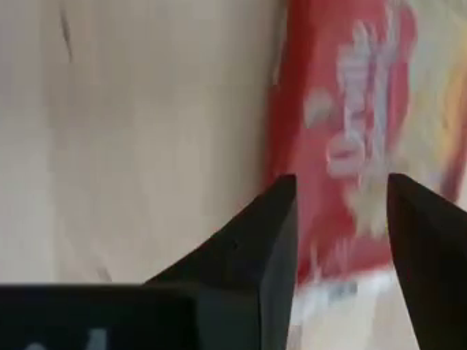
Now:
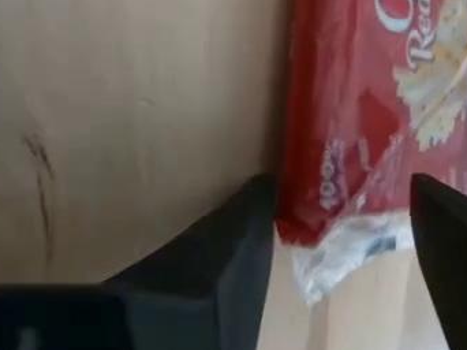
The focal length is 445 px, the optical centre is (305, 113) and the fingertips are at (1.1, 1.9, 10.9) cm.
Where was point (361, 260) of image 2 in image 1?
[326, 300]
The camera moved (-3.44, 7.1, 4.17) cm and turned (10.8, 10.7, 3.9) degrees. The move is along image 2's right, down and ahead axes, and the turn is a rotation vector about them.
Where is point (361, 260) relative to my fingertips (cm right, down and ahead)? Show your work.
Same point in image 1: (326, 300)
Lens distortion: small
Corrected for the turn = (326, 300) rotated by (-10.8, -10.7, -3.9) degrees = (257, 411)
Parallax in y = 411 - 260 = 151 px
Pixels from centre = 411 - 113 = 298 px
Depth = (focal length × move down - pixels from centre × move ahead) / parallax = (445 × 7.1 - 298 × 4.17) / 151 = (3159.5 - 1242.66) / 151 = 1916.84 / 151 = 12.7 cm
Right of the camera = (x - centre x) × depth / focal length = (361 - 305) × 12.7 / 445 = 1.6 cm
Down from the camera = (y - centre y) × depth / focal length = (260 - 113) × 12.7 / 445 = 4.2 cm
Offset = (right, down, depth) - fingertips = (1.6, 4.2, 12.7) - (1.1, 1.9, 10.9) = (0.5, 2.3, 1.8) cm
Between the fingers? no
